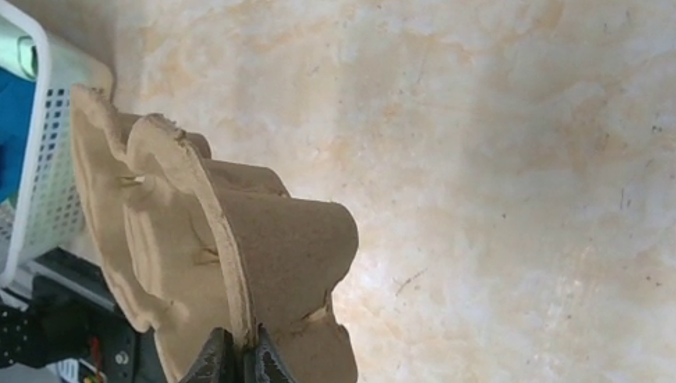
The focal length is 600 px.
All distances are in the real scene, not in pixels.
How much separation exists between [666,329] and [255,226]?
30.0cm

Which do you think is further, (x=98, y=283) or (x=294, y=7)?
(x=98, y=283)

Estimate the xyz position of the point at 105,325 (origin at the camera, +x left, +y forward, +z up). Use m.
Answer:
(0.252, 0.614, -0.144)

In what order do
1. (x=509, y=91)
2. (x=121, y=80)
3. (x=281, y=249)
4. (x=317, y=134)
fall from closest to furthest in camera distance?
(x=281, y=249), (x=509, y=91), (x=317, y=134), (x=121, y=80)

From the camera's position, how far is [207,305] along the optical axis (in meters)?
0.154

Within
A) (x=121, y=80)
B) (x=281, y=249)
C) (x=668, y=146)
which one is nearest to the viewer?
(x=281, y=249)

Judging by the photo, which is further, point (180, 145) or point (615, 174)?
point (615, 174)

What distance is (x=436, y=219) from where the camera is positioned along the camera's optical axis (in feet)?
1.382

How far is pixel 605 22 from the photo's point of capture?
363 millimetres

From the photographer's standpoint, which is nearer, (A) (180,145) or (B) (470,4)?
(A) (180,145)

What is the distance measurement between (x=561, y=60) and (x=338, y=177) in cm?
16.6

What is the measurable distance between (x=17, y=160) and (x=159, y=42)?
202 millimetres

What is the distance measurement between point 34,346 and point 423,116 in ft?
1.437

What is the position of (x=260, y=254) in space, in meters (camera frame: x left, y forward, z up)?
(0.018, 0.136, -0.014)

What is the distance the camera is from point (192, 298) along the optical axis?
0.158 m

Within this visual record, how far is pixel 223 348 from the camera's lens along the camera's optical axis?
11.9 cm

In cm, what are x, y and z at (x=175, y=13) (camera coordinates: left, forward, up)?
(14.7, 54.3, 15.9)

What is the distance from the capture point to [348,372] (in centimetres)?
17.8

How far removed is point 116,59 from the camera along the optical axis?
0.591 metres

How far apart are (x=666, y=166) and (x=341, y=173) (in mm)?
205

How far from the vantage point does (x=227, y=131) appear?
0.517 meters

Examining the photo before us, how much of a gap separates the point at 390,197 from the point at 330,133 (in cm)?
6.8

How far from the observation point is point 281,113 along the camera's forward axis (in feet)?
1.593
